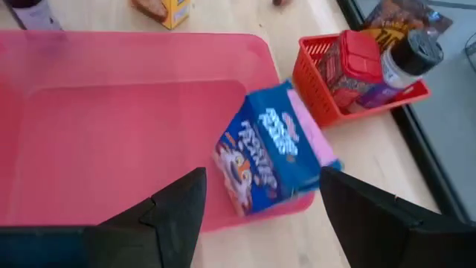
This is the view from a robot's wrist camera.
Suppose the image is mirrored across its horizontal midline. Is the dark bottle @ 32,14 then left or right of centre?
left

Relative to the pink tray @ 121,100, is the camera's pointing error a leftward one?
no

